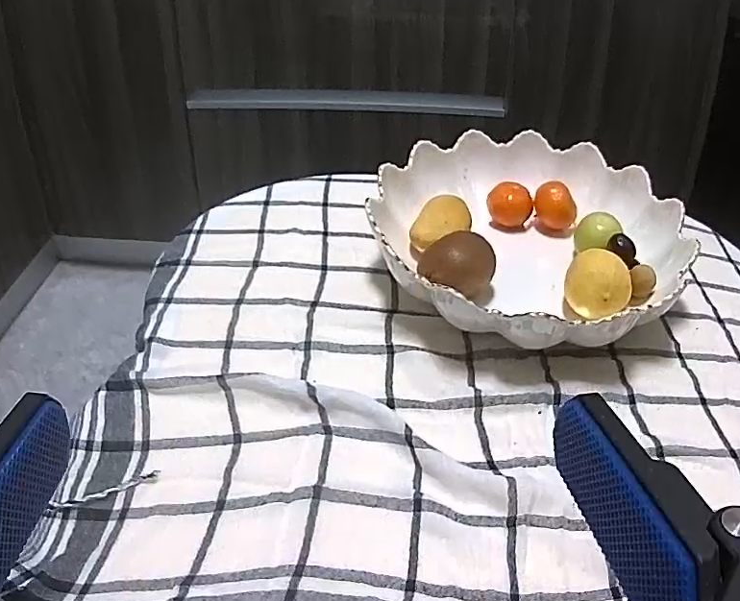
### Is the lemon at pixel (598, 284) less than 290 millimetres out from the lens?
No.

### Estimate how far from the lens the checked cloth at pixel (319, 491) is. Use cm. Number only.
34.8

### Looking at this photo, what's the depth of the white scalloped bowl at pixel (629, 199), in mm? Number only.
536

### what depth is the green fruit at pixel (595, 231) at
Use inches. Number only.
19.6

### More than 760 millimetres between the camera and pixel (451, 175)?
No.

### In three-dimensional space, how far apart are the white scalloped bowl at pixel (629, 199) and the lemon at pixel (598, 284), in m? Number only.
0.159

